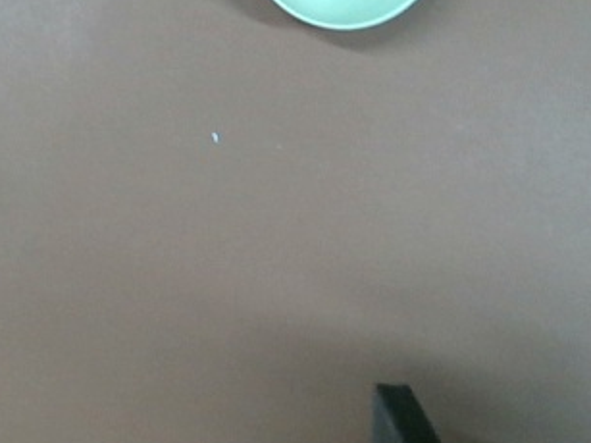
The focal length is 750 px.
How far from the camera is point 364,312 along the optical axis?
59.4 cm

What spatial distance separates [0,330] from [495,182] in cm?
39.8

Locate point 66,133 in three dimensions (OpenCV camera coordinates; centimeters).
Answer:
(-17.5, -6.7, 55.3)

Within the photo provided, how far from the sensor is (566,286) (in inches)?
23.79

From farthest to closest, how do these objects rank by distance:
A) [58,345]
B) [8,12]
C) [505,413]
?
[505,413], [58,345], [8,12]

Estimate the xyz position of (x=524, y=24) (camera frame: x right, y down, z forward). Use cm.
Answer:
(17.1, -14.9, 57.0)

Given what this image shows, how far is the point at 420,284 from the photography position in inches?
23.40

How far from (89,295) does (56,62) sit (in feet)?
0.597

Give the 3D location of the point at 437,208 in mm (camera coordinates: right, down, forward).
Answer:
(106, -11, 586)

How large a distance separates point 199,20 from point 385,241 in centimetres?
22.0

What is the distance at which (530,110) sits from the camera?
581 millimetres

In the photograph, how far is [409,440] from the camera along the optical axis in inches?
5.30

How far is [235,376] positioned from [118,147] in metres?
0.200

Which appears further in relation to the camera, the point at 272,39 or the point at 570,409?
the point at 570,409

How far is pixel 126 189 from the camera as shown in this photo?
0.564 meters

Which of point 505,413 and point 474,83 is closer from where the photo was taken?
point 474,83

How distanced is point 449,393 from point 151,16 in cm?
36.9

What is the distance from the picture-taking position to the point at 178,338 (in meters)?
0.585

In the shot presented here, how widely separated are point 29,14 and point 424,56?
0.301 m

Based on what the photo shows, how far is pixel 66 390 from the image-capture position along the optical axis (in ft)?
1.916

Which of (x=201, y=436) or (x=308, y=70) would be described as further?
(x=201, y=436)

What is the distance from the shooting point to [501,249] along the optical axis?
596mm

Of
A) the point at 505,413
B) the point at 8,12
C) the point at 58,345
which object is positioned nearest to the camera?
the point at 8,12
